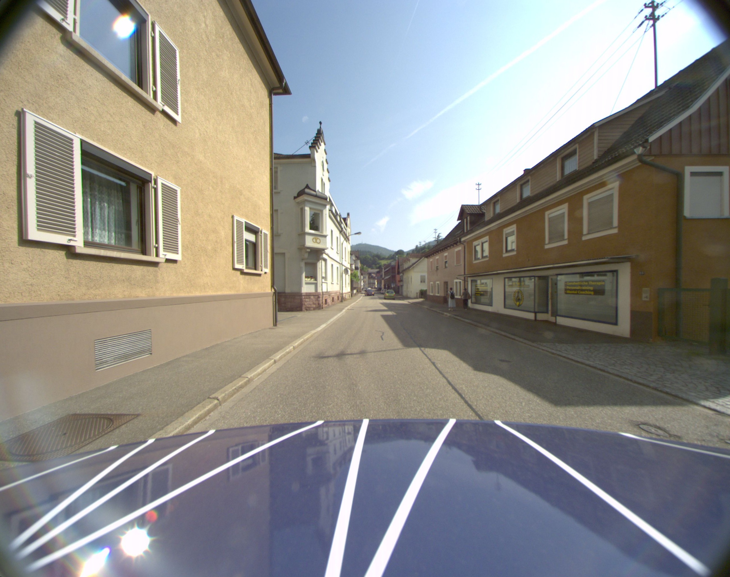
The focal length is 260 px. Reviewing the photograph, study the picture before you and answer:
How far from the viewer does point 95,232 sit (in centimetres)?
430

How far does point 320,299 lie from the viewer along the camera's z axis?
61.8 feet

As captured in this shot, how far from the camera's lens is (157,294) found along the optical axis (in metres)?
4.88

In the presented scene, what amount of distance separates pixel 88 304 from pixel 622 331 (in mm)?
12437

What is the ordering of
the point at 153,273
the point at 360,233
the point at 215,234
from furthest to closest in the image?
the point at 360,233, the point at 215,234, the point at 153,273

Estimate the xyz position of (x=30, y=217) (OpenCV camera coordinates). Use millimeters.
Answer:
(-3972, -872, 3034)

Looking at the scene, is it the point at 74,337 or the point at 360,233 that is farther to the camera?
the point at 360,233

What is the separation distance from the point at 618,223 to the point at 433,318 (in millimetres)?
9362

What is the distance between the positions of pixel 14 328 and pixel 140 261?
197 cm

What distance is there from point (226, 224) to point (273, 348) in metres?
3.63

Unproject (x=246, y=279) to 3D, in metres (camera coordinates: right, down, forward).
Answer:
(-3.85, -0.38, 8.25)

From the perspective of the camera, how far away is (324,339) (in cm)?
878

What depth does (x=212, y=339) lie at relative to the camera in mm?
6407

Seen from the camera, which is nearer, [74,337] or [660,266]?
[74,337]

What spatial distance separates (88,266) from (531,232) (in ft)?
47.3

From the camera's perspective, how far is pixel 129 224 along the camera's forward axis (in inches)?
186

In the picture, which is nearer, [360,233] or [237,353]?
[237,353]

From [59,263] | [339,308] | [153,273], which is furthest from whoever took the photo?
[339,308]

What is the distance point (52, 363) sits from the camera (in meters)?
3.25

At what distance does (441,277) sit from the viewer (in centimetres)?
2587

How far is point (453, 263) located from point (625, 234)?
587 inches

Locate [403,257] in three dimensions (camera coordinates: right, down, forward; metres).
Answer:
(9.12, -8.42, 63.03)

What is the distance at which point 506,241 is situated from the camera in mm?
14054
